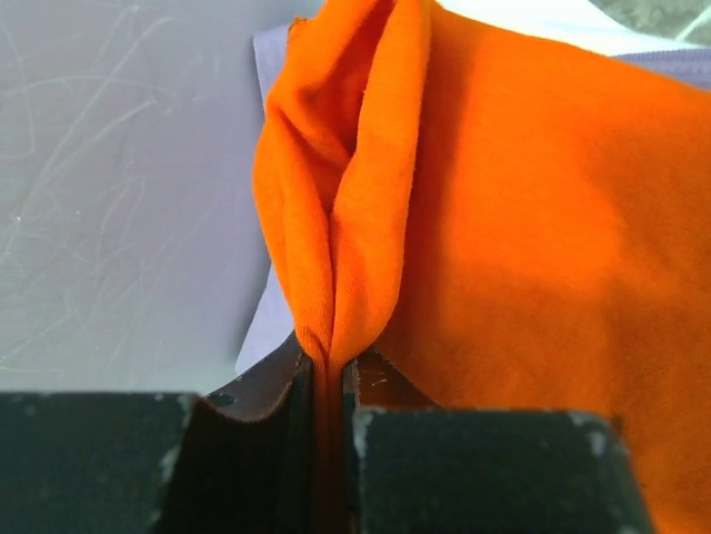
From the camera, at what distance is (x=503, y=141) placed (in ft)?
0.482

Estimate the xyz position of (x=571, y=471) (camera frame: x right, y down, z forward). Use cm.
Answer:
(1.5, 1.4, 3.1)

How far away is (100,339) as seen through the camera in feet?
0.670

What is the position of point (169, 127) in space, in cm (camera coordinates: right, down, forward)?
(-7.7, -6.0, 18.1)

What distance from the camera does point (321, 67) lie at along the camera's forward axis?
0.133 metres

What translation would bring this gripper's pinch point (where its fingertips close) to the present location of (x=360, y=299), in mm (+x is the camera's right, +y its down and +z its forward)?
(8, -10, -35)

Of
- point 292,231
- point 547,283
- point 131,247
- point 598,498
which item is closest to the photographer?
point 598,498

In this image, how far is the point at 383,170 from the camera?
0.126 metres

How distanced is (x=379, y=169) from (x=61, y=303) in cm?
14.9

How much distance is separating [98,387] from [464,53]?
224 mm

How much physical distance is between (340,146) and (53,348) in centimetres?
15.6

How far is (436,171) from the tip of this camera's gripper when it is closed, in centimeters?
6.3

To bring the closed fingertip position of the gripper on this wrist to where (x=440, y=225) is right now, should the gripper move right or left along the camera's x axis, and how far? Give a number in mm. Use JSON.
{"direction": "right", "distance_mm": 36}

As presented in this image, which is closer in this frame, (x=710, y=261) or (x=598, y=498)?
(x=598, y=498)

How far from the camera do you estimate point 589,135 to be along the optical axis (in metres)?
0.138

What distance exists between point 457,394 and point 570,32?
0.465 ft

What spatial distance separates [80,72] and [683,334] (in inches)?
8.42

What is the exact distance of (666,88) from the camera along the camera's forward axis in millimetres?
128

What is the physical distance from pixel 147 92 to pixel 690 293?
20.1 centimetres

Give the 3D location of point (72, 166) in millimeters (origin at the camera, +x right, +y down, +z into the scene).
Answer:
(-105, -39, 161)

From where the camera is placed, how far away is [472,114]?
0.490 ft

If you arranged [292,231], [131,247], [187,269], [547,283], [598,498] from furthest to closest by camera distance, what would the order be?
1. [187,269]
2. [131,247]
3. [547,283]
4. [292,231]
5. [598,498]

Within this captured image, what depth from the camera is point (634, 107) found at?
0.132 meters

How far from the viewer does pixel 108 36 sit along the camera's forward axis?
150mm

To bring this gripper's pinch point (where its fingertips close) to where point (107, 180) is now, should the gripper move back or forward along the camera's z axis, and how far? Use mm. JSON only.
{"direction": "forward", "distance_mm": 23}

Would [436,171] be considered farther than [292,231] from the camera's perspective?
Yes
